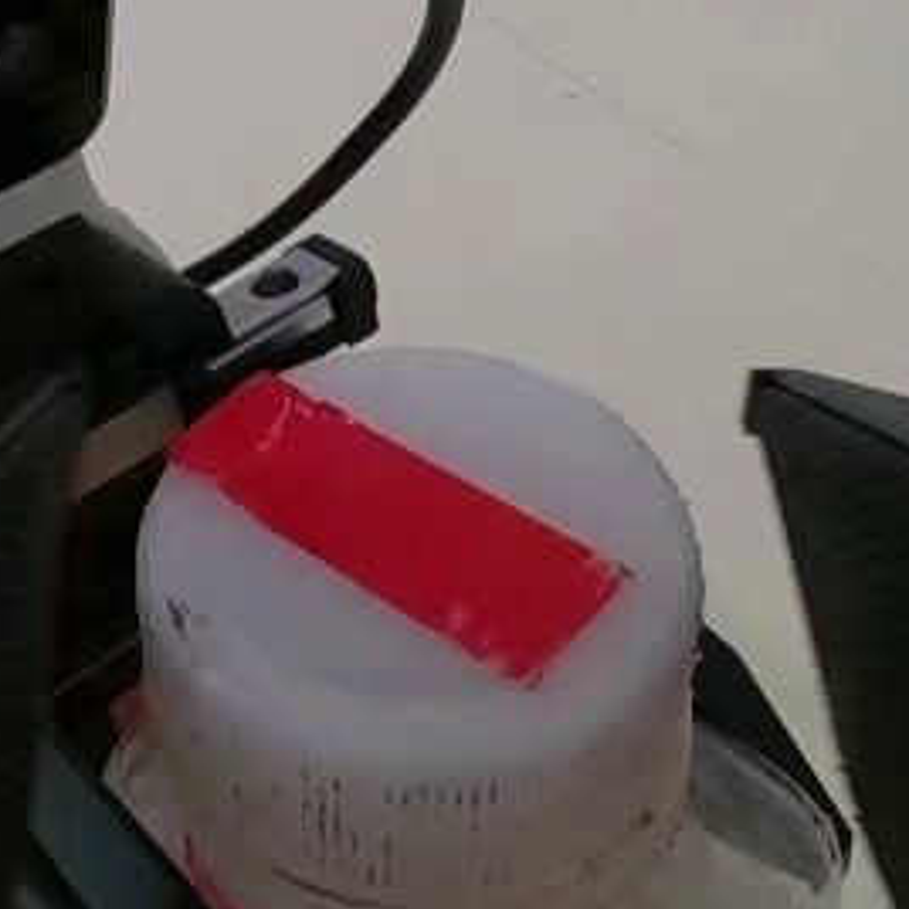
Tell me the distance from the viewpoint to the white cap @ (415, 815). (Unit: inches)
Close to 3 in.
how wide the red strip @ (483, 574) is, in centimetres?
1 cm
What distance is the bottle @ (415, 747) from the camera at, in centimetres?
About 8 cm from the camera.
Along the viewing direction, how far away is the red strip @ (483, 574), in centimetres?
Estimated at 9 cm.
